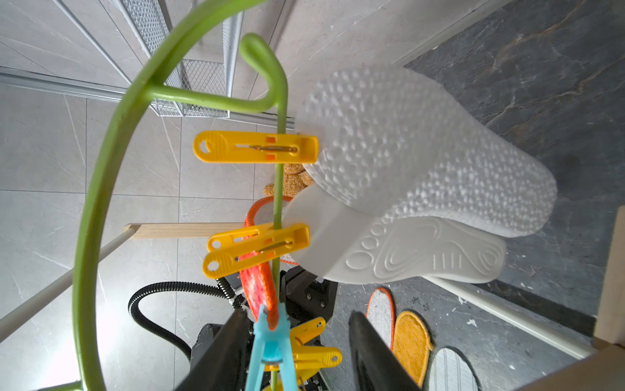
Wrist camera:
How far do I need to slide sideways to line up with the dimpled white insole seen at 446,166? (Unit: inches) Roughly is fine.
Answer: right by 3 inches
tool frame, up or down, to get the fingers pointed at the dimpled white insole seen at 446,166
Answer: up
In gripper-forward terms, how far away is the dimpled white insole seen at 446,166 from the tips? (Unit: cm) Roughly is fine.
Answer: approximately 5 centimeters
